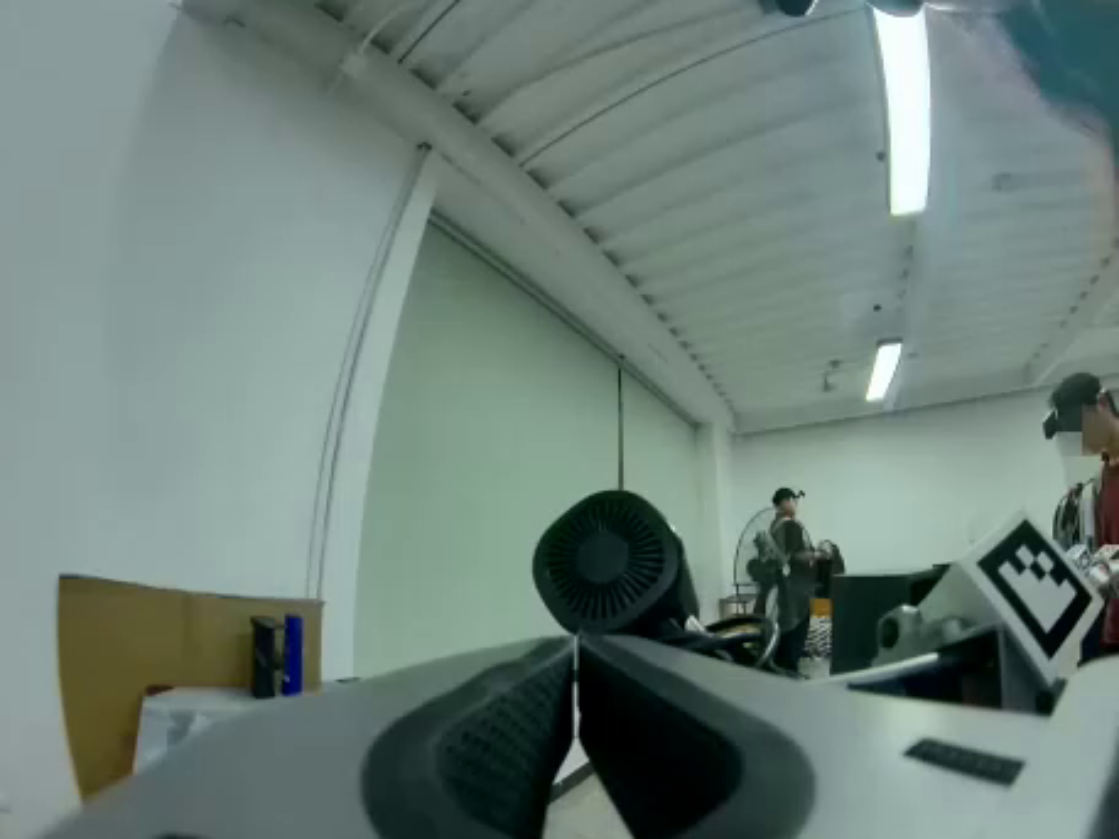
[INFO] the dryer span across: 6.8 centimeters
[INFO] the dryer observed depth: 16.1 centimeters
